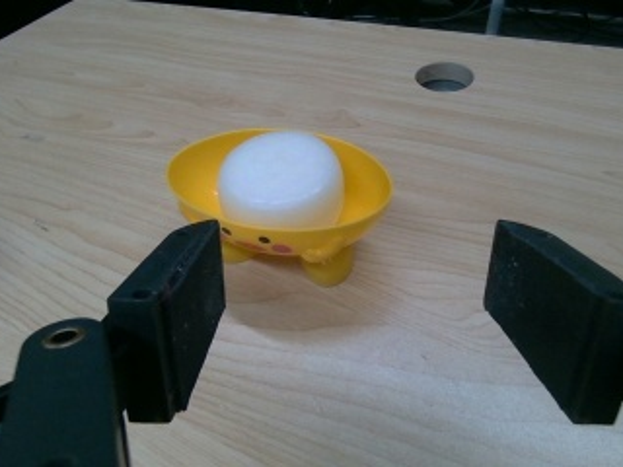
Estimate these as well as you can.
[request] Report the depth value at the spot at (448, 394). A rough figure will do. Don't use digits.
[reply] Nineteen centimetres.
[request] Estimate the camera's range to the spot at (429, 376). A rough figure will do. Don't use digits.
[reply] Twenty centimetres.
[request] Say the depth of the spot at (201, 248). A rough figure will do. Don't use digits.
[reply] Nine centimetres.
